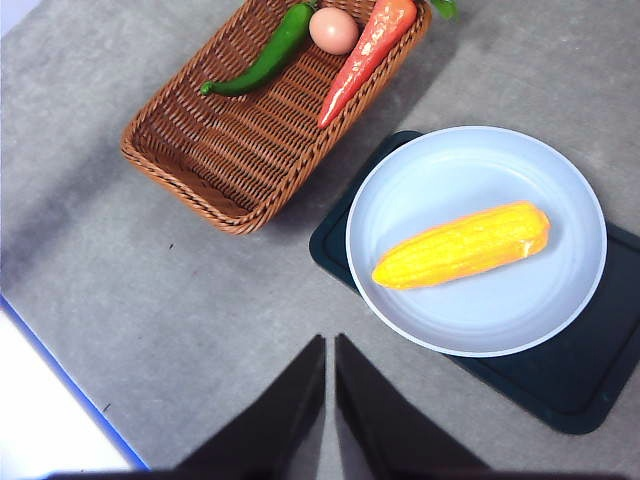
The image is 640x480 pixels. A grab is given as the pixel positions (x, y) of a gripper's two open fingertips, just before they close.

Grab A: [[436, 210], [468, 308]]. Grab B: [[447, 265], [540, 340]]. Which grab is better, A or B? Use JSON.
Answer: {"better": "A", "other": "finger_hits_object"}

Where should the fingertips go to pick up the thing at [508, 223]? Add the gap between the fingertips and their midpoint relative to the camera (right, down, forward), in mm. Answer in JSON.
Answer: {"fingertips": [[434, 221], [473, 295]], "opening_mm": 71, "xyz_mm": [102, 15, 366]}

